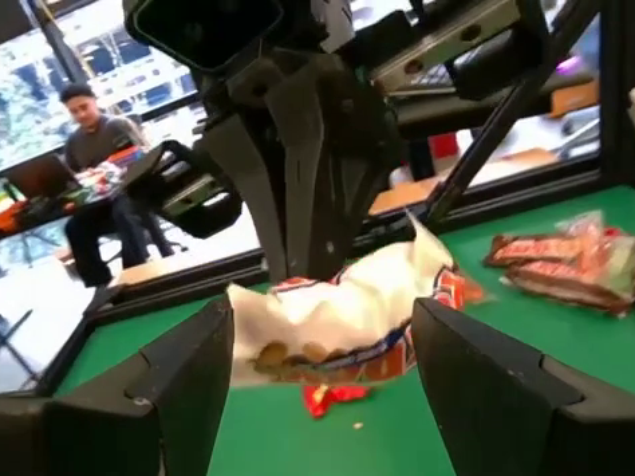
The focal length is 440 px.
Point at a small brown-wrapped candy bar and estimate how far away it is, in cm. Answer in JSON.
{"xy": [551, 279], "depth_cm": 38.6}
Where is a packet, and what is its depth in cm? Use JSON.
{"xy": [322, 330], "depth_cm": 11.7}
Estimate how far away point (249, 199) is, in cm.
17.1
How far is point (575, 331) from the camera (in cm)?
34.9
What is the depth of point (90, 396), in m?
0.061
